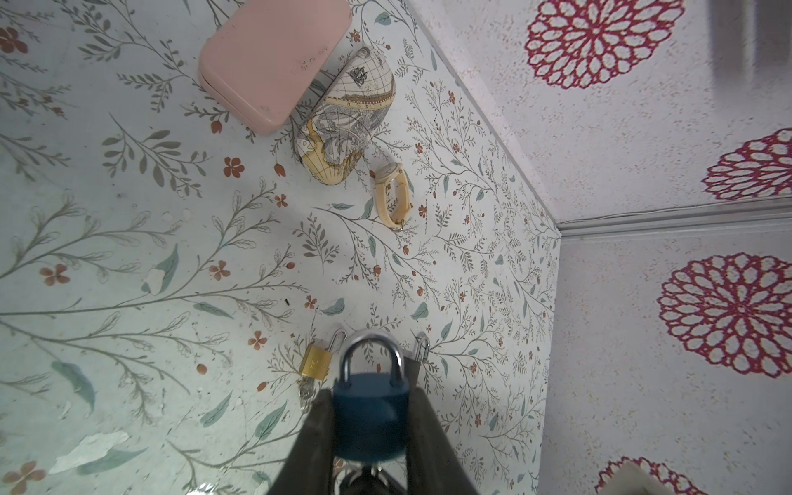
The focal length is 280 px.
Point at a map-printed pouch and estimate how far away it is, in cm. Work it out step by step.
Position in the image: (347, 124)
Endpoints: (323, 97), (373, 131)
Size in the image = sqrt((373 - 323)^2 + (131 - 97)^2) = 60 px
Actual size ≈ 5.7 cm
Depth = focal length * actual size / size in the image = 280 * 5.7 / 60 = 26.6 cm
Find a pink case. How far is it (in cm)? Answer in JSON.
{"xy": [275, 64], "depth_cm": 22.5}
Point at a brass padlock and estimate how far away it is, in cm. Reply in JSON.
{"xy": [316, 361], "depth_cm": 25.3}
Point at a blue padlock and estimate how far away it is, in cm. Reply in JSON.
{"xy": [370, 411], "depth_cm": 8.4}
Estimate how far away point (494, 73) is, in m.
0.482
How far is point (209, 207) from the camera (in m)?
0.217
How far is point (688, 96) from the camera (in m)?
0.417
